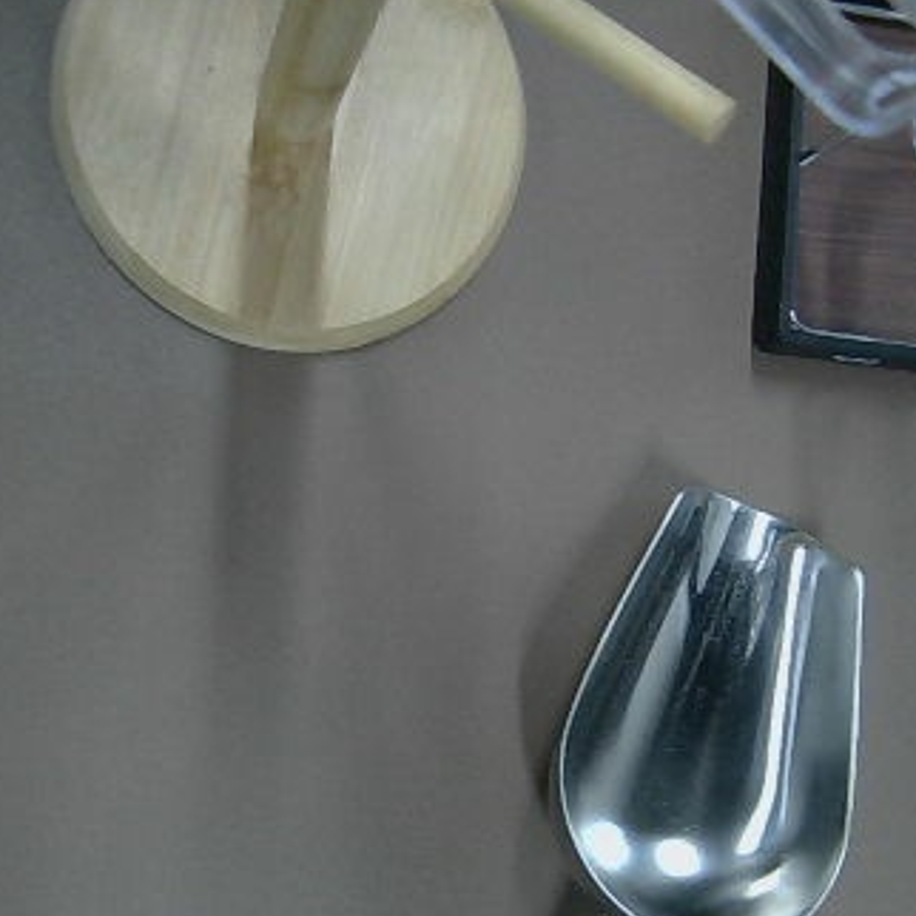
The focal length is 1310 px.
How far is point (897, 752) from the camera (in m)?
0.450
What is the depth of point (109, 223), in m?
0.397
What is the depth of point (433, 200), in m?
0.416
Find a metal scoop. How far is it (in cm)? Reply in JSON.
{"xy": [706, 746], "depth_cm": 41.3}
